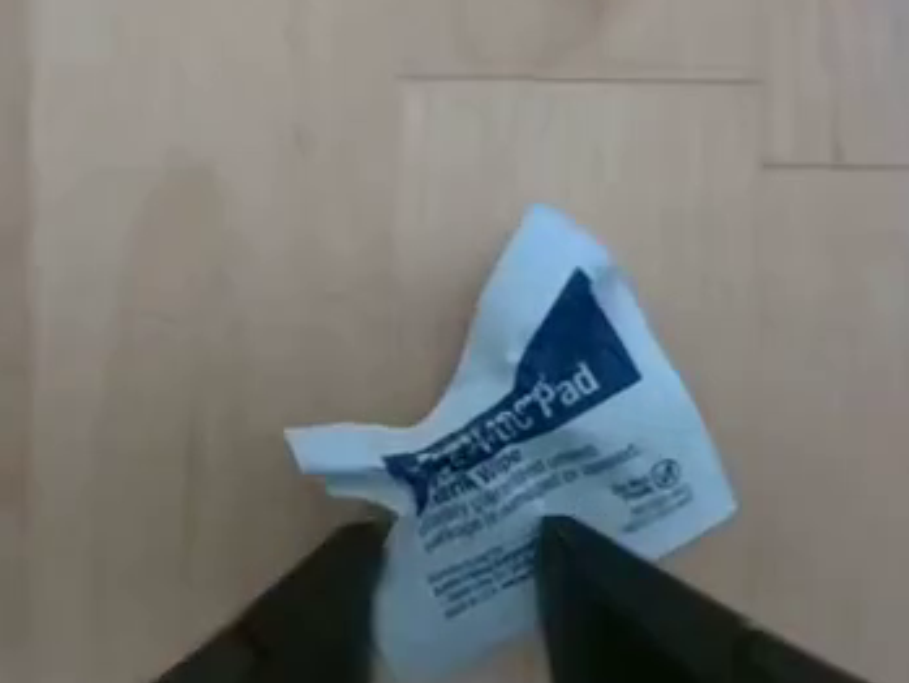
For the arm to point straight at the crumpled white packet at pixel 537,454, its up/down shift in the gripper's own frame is 1.7 centimeters up.
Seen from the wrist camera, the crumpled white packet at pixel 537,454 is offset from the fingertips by 0.8 centimeters to the right.
